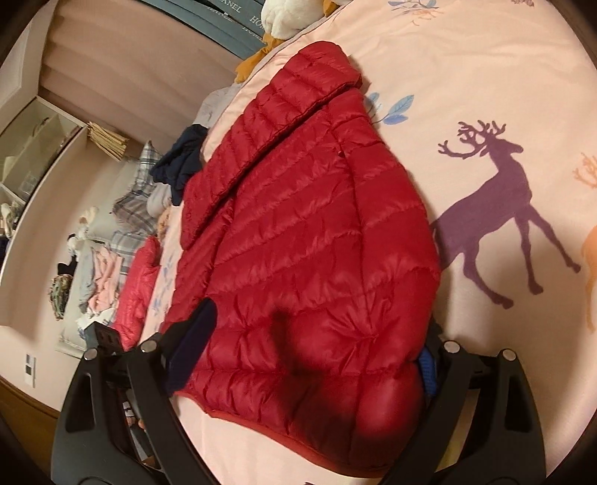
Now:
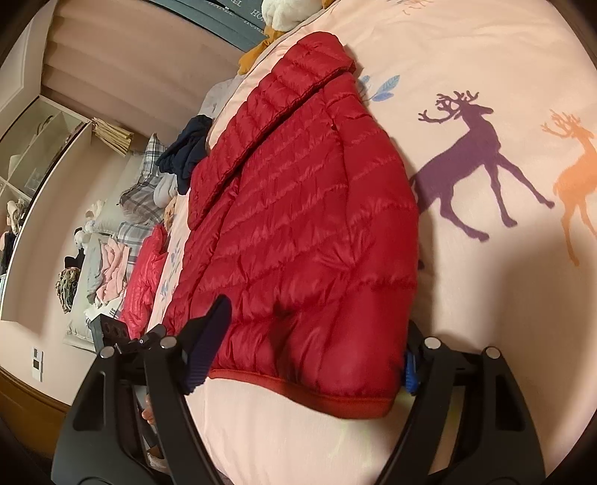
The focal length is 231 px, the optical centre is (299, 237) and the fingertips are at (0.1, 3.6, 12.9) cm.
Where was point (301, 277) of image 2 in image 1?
[308, 340]
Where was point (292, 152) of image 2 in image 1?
[293, 179]
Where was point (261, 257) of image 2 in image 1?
[260, 303]
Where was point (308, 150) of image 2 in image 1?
[311, 178]
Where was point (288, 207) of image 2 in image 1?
[290, 246]
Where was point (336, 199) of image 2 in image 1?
[349, 249]
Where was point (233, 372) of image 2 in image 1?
[235, 417]
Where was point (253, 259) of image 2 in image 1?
[250, 301]
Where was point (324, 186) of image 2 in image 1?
[333, 230]
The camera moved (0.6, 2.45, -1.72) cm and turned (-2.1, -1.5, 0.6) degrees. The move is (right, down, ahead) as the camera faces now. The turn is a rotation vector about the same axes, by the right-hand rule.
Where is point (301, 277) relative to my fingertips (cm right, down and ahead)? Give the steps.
Same point in image 1: (308, 340)
Lens distortion: too large to triangulate
Depth ~ 12.4 cm
Right of the camera = (x - centre x) * depth / focal length = (301 - 299) * 12.4 / 231 = 0.1 cm
Down from the camera = (y - centre y) * depth / focal length = (277 - 237) * 12.4 / 231 = 2.1 cm
Offset = (right, down, depth) - fingertips = (0.1, 2.1, 12.4) - (0.1, 3.6, 12.9) = (0.0, -1.5, -0.5) cm
If I closed now, would that point be between the fingertips? maybe
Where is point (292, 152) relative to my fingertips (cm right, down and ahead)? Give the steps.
Same point in image 1: (293, 179)
Lens distortion: too large to triangulate
Depth ~ 21.6 cm
Right of the camera ~ -0.7 cm
Down from the camera ~ -8.4 cm
Offset = (right, down, depth) - fingertips = (-0.7, -8.4, 21.6) - (0.1, 3.6, 12.9) = (-0.8, -12.0, 8.7) cm
If I closed now, would that point be between the fingertips? no
